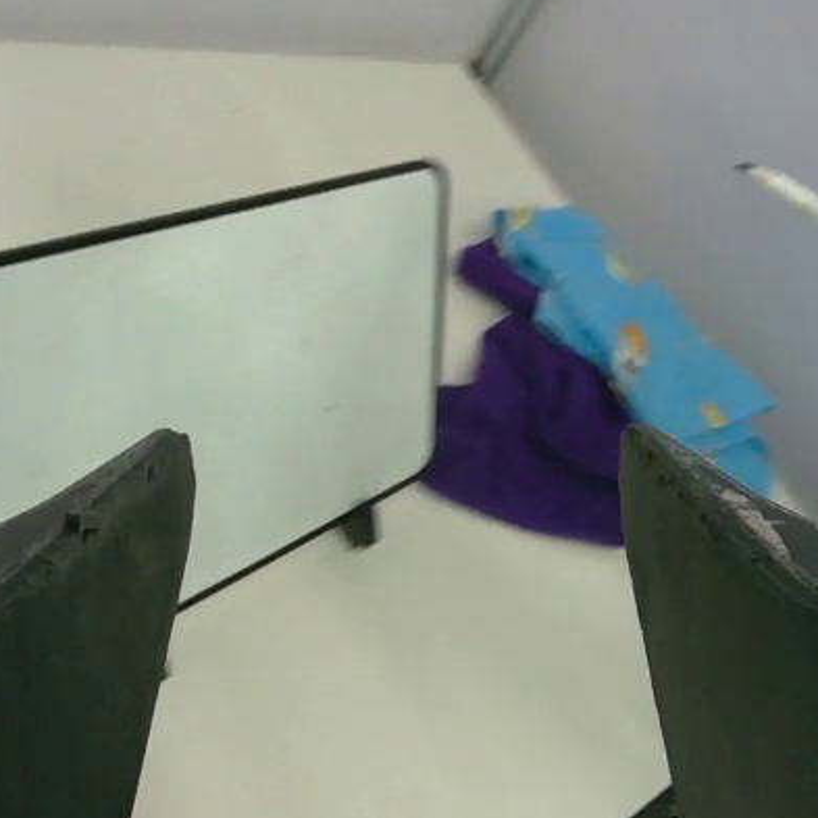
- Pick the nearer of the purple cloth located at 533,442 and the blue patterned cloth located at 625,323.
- The purple cloth
